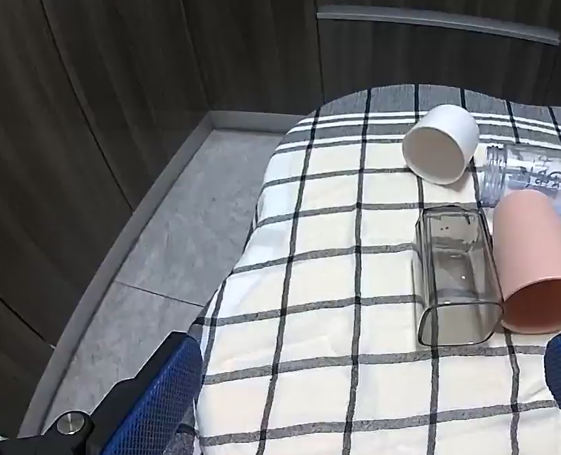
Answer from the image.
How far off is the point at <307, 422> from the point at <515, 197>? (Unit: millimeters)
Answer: 247 mm
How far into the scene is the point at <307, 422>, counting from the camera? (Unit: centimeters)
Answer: 27.7 cm
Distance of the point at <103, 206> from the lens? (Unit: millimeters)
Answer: 948 mm
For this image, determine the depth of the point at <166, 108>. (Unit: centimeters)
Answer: 110.8 cm
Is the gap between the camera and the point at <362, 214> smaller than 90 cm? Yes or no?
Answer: Yes
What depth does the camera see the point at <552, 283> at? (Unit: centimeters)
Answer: 27.7 cm
